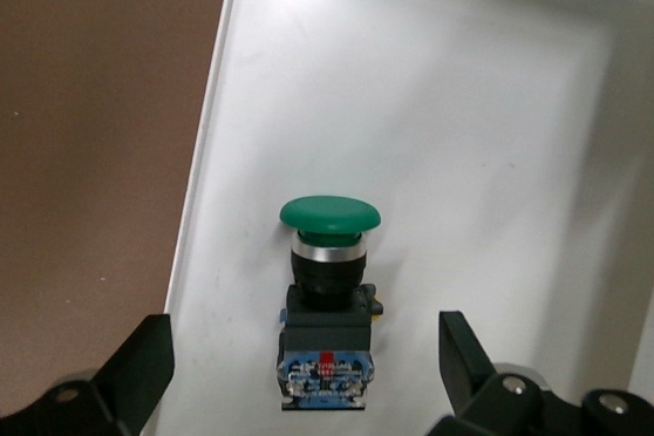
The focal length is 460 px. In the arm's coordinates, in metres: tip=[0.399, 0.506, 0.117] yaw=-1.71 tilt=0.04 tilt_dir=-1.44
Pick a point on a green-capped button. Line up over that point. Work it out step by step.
Green-capped button: pixel (329, 295)
Spot straight below the gripper: (305, 317)
Error right in the image ≈ 0.009 m
Error up in the image ≈ 0.007 m
Image right, in the arm's axes = (cos(yaw), sin(yaw)) = (cos(-1.71), sin(-1.71)) = (-0.139, -0.990)
Image up, in the arm's axes = (-sin(yaw), cos(yaw)) = (0.990, -0.139)
Move = error right · image right + error up · image up = 0.009 · (-0.139, -0.990) + 0.007 · (0.990, -0.139) = (0.006, -0.010) m
New position = tip + move = (0.399, 0.506) + (0.006, -0.010) = (0.405, 0.496) m
Length of the move = √(0.006² + (-0.010)²) = 0.012 m
Lined up before moving (within 0.02 m)? 0.012 < 0.02, so yes
